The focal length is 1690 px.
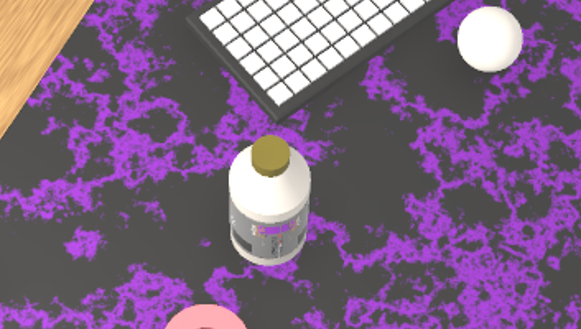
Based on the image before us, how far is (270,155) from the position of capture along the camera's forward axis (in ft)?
4.257

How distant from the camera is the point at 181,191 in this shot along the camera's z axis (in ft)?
4.748

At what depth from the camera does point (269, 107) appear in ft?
4.819

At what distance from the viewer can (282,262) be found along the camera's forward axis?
1419mm

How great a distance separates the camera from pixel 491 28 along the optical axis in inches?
57.44

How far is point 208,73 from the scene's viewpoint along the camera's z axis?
1.498 meters

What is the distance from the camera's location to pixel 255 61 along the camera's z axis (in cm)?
148.5
